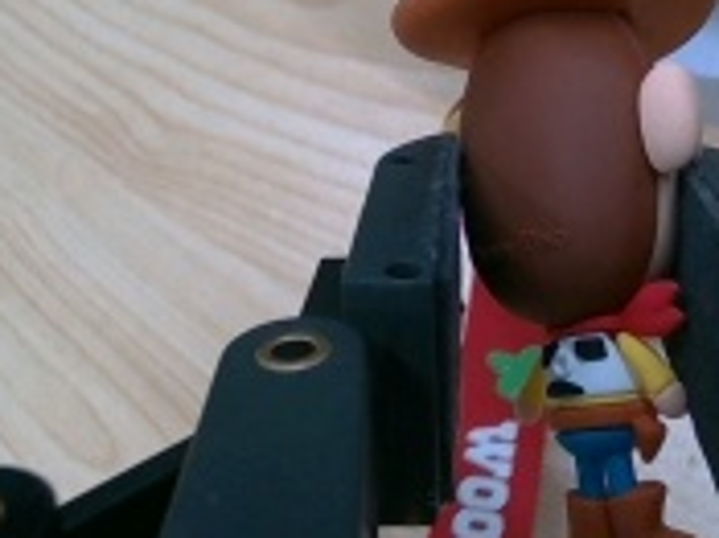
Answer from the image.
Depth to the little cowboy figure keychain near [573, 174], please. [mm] 93 millimeters
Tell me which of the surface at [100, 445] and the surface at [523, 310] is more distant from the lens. The surface at [100, 445]
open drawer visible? No
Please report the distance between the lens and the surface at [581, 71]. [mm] 96 millimeters
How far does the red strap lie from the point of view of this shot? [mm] 148 millimeters
